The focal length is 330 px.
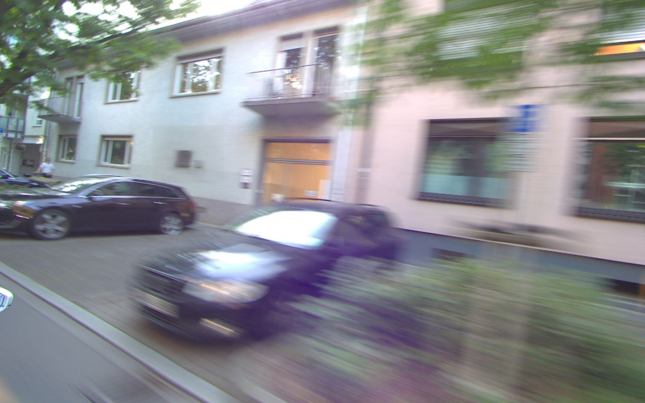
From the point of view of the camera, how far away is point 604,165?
10.5m

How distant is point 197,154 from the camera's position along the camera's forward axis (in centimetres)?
1388

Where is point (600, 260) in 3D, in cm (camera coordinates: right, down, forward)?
(539, 93, 646)

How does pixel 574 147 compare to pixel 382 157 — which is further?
pixel 382 157

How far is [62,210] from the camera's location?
7.34 metres

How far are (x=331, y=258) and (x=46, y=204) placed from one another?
6500 millimetres

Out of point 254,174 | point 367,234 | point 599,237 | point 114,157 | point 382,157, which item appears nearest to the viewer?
point 367,234

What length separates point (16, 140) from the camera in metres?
22.6

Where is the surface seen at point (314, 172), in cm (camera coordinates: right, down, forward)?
(-41, -163, 1455)

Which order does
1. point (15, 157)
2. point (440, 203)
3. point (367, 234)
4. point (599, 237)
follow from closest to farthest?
point (367, 234) → point (599, 237) → point (440, 203) → point (15, 157)

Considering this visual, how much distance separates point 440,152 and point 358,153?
216 cm

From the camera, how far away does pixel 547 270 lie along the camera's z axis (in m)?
2.14

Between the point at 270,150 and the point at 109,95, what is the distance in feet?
36.4

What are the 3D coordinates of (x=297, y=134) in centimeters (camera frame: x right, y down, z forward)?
(-85, -231, 1050)

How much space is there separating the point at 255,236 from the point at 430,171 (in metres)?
5.97

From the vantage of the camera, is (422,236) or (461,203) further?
(422,236)

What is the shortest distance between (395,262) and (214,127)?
9.34 m

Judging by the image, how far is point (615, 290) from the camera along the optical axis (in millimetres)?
6563

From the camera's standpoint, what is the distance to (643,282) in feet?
20.1

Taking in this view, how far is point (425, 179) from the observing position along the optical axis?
8782mm

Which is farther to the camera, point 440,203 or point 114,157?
point 114,157

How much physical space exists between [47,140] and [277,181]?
55.6 ft

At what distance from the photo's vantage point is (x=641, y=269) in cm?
615
